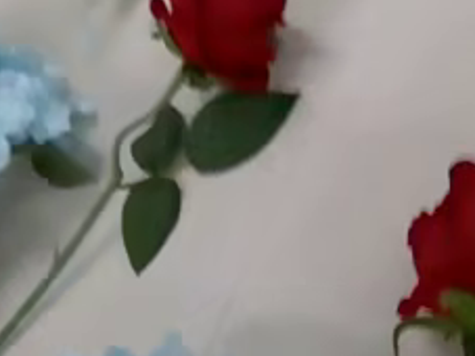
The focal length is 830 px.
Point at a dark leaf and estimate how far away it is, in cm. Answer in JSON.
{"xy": [147, 216], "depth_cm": 49.0}
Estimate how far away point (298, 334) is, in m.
0.399
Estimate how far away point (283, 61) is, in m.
0.501
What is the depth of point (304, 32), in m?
0.504
